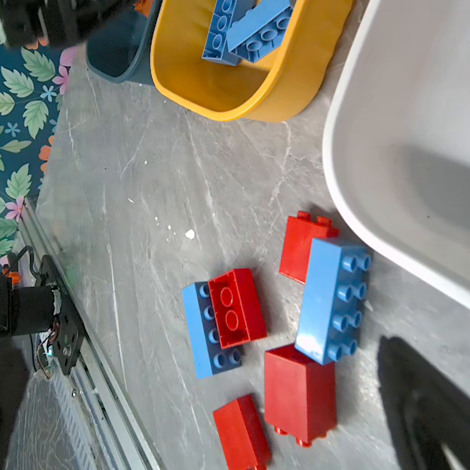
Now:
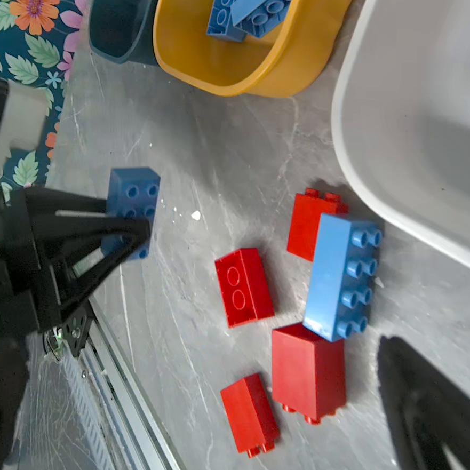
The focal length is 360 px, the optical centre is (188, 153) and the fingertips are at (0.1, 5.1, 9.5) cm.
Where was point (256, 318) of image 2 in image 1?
[249, 339]
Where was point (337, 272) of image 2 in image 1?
[328, 296]
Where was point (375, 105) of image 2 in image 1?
[364, 133]
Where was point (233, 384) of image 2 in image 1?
[225, 405]
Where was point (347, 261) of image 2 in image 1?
[337, 285]
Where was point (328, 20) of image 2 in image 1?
[320, 50]
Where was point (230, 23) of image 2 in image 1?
[226, 48]
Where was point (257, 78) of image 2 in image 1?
[253, 104]
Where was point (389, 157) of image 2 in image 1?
[376, 183]
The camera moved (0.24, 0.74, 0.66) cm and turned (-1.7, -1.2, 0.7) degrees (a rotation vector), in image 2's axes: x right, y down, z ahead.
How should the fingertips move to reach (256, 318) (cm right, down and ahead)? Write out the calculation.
Same point in image 1: (249, 339)
Lens distortion: small
With the camera's turn undone = (249, 339) rotated by (1.7, 1.2, -0.7) degrees = (258, 326)
Parallax in y = 326 - 318 = 8 px, too small to triangulate
Depth ≈ 25.2 cm
Right of the camera ≈ 4.7 cm
Down from the camera ≈ 10.8 cm
Offset = (right, down, depth) - fingertips = (4.7, 10.8, 25.2) - (0.1, 5.1, 9.5) = (4.6, 5.7, 15.7) cm
Would the fingertips close on that exact spot? no
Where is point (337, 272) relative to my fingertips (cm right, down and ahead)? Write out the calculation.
Same point in image 1: (328, 296)
Lens distortion: small, but non-square pixels can throw off triangulation
Depth ≈ 20.1 cm
Right of the camera ≈ 8.3 cm
Down from the camera ≈ 6.2 cm
Offset = (right, down, depth) - fingertips = (8.3, 6.2, 20.1) - (0.1, 5.1, 9.5) = (8.2, 1.1, 10.6) cm
Would the fingertips close on that exact spot? no
